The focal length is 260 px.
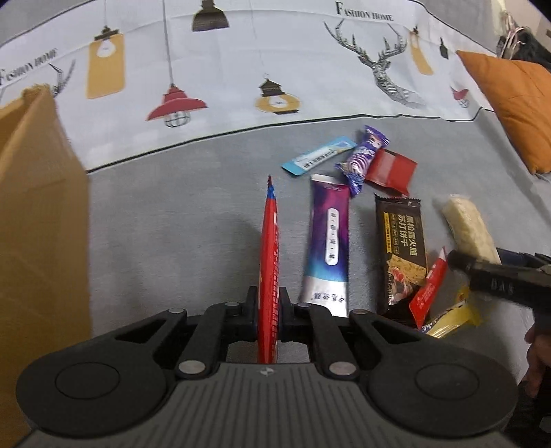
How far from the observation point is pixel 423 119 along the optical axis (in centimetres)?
36.0

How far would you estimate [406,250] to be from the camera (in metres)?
0.19

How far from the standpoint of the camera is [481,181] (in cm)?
29.3

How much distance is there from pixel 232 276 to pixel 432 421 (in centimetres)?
17.2

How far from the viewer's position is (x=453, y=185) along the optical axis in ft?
0.91

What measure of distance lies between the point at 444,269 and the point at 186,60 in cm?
40.9

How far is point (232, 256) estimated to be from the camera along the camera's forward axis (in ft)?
0.67

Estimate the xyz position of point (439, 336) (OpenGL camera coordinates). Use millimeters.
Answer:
(132, -81, -156)

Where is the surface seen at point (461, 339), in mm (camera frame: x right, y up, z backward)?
(173, -97, -169)

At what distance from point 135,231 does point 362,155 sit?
9.46 inches

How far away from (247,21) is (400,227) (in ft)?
1.20

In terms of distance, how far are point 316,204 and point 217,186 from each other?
96 mm

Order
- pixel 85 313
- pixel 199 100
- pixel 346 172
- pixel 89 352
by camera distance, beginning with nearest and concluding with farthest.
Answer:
pixel 89 352 → pixel 85 313 → pixel 346 172 → pixel 199 100

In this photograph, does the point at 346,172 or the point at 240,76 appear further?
the point at 240,76

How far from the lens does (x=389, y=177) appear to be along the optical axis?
25.9cm

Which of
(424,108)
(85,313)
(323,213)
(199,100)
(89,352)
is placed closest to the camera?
(89,352)

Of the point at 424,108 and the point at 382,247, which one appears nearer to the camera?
the point at 382,247

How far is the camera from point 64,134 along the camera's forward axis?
17.4cm

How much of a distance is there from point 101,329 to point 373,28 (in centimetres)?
60.6

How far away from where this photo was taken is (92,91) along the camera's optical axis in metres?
0.26

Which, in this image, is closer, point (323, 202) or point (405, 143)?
point (323, 202)

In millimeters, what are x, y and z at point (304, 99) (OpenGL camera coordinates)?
(49, 187, -326)

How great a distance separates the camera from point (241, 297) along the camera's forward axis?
7.33 inches
